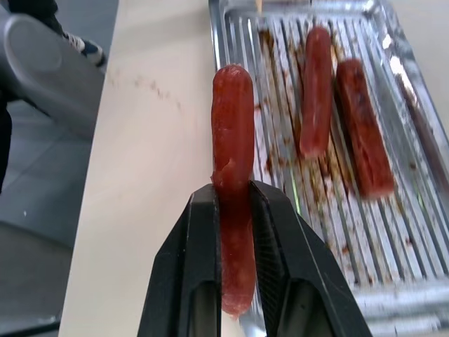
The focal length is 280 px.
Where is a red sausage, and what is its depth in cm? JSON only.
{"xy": [233, 134], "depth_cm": 9.3}
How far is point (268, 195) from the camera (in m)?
0.081
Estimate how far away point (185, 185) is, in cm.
16.5
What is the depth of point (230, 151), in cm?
9.2
